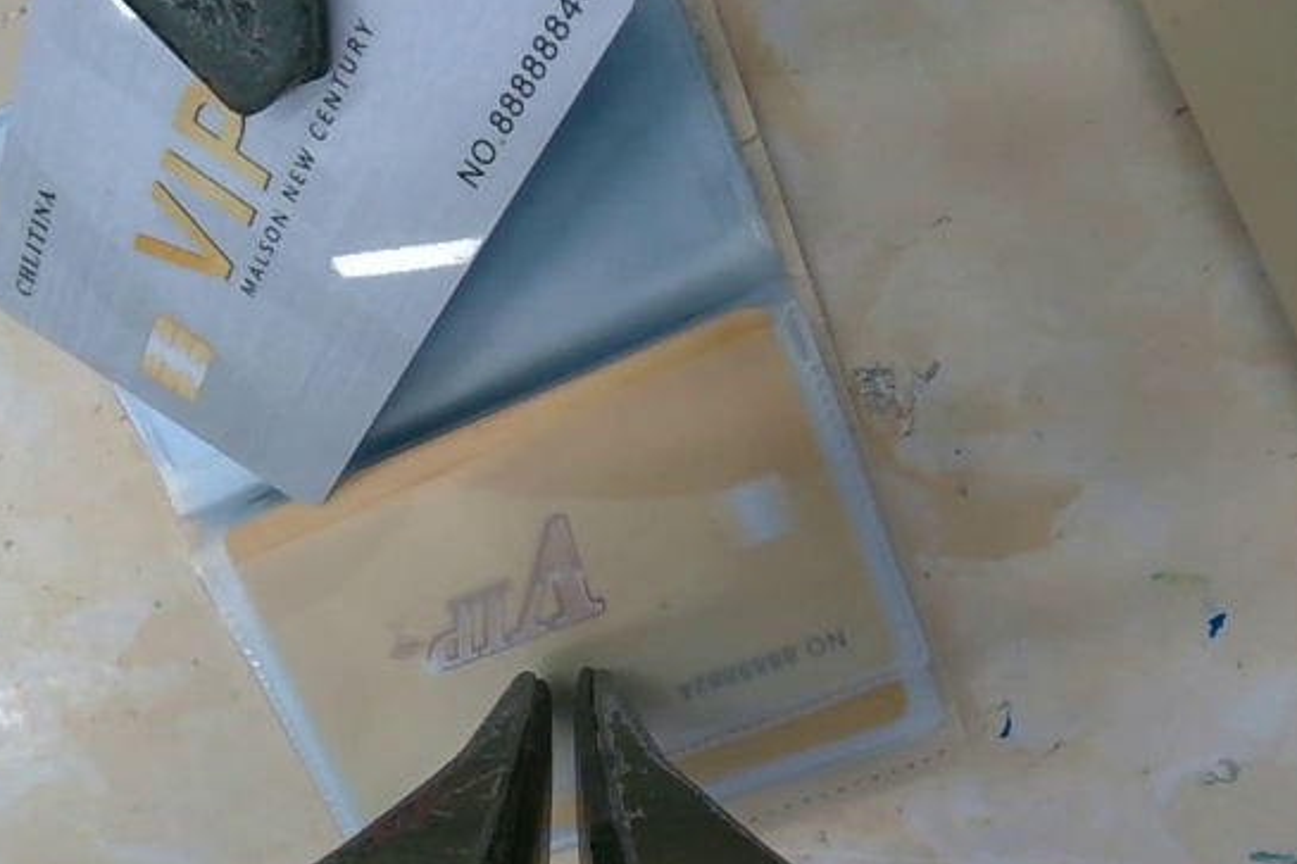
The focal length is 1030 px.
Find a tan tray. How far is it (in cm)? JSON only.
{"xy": [1274, 55], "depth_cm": 10.7}
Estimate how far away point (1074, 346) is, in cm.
14.4
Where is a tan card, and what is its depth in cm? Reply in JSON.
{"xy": [615, 531], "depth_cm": 14.3}
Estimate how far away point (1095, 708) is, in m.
0.161
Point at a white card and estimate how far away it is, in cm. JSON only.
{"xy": [229, 251], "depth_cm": 12.3}
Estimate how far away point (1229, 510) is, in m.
0.149
